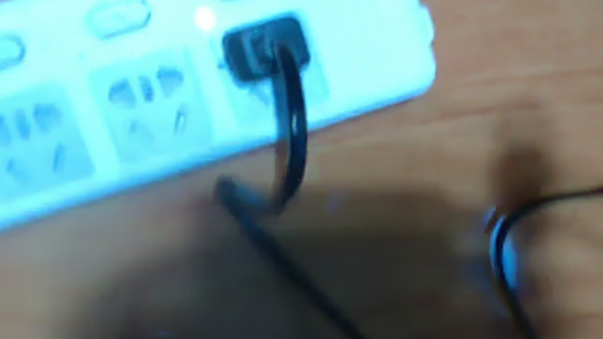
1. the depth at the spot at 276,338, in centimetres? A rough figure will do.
34 cm.
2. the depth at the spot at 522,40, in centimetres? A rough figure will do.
34 cm.
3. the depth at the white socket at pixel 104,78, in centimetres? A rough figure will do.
29 cm.
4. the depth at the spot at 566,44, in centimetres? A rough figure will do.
34 cm.
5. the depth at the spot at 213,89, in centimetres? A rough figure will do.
29 cm.
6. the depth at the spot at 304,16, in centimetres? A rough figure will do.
29 cm.
